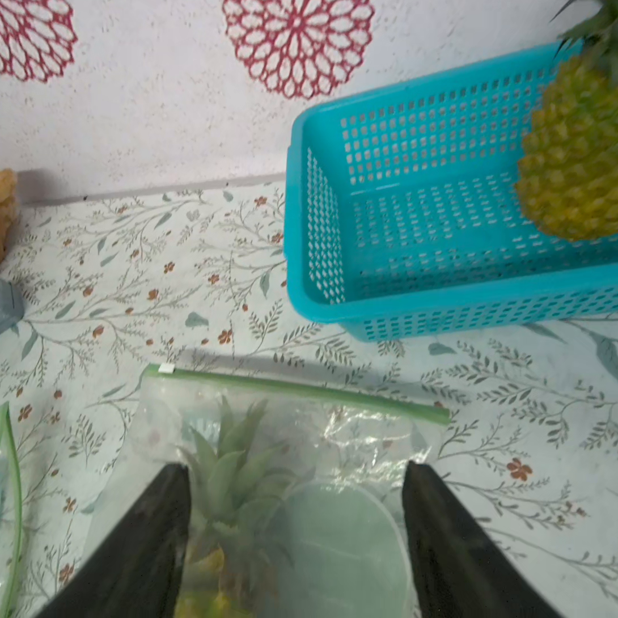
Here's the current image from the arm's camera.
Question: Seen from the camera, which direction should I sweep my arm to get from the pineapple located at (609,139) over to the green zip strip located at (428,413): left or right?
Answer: left

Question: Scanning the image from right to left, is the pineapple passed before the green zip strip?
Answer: yes

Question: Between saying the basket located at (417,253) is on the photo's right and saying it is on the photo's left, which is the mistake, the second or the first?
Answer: the second

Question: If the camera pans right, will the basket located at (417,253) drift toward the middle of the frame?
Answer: yes

